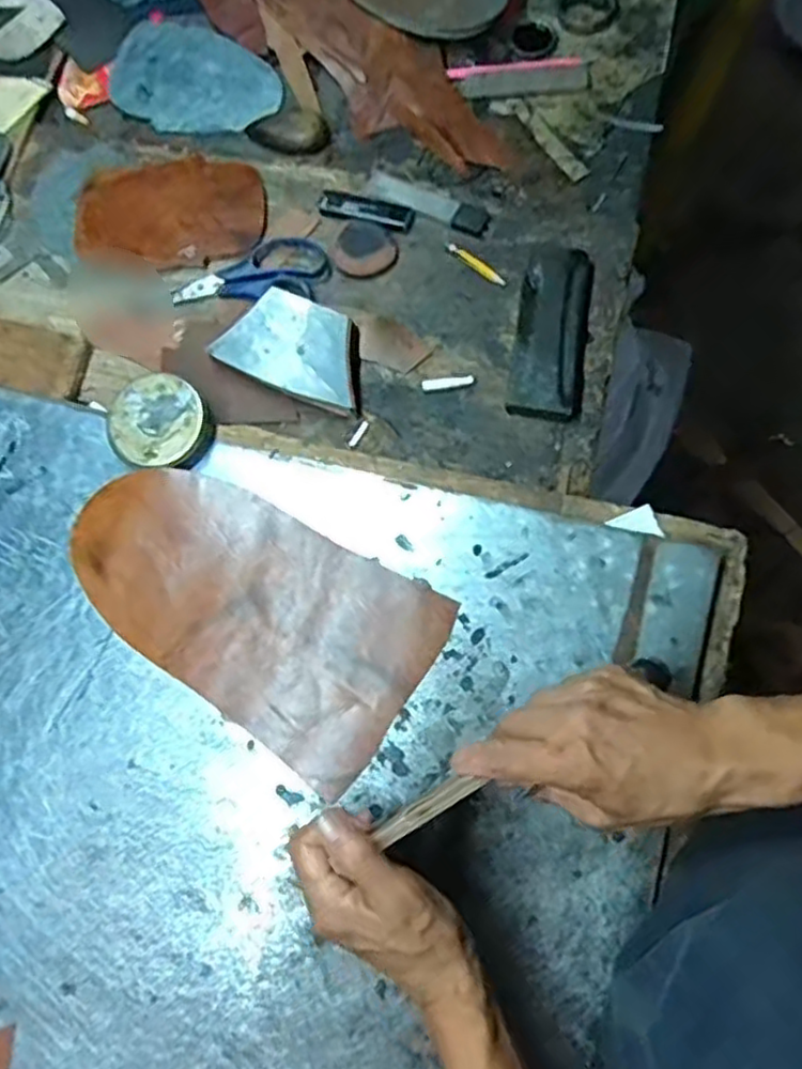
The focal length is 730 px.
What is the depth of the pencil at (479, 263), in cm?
62.1
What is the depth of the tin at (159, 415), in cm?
57.1
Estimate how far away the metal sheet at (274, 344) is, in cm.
59.5
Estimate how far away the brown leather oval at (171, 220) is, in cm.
64.8
